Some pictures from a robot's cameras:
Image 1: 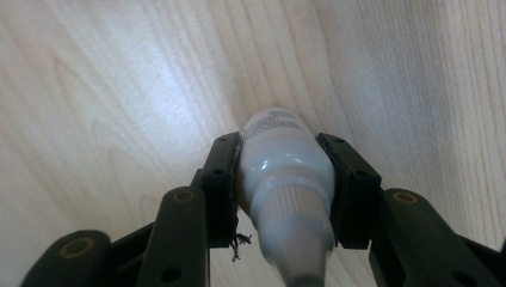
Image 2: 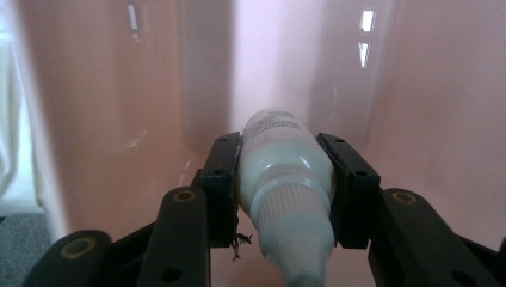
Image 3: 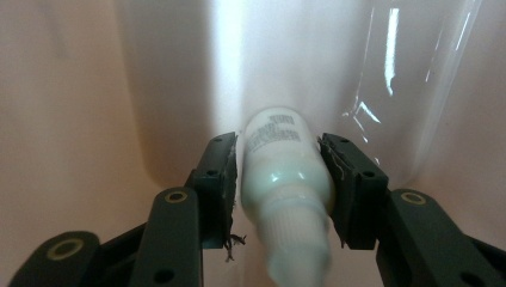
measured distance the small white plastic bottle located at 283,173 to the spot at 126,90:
85 millimeters
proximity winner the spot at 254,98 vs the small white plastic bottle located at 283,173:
the small white plastic bottle located at 283,173
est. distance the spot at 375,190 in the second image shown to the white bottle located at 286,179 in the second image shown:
26 millimeters
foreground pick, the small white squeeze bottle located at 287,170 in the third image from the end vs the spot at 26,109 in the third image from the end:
the small white squeeze bottle located at 287,170 in the third image from the end
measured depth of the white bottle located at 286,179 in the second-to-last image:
71 millimeters
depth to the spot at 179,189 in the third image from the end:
74 millimeters
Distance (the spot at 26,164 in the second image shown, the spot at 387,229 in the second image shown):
282 millimeters
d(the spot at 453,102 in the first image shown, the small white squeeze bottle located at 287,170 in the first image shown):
103 millimeters
